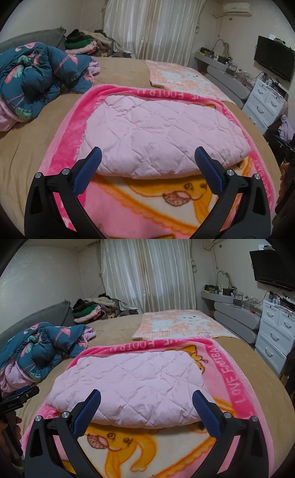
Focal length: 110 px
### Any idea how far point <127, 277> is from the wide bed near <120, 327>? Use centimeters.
178.3 cm

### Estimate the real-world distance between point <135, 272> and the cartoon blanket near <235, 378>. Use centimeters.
264.8 cm

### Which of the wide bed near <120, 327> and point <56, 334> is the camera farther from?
The wide bed near <120, 327>

